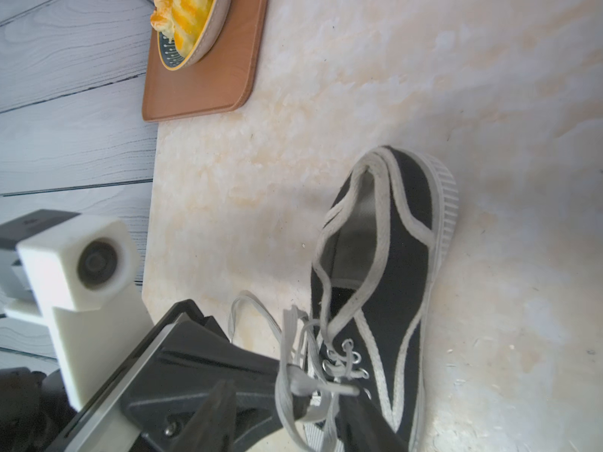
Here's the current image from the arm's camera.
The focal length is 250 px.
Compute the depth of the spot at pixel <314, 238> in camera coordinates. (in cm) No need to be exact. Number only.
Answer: 25
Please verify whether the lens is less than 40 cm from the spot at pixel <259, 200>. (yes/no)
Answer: Yes
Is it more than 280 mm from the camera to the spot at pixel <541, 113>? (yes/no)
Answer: No
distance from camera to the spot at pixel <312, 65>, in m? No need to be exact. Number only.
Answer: 0.27
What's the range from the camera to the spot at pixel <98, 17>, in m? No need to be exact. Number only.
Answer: 0.46
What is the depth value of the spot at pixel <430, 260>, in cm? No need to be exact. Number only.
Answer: 15
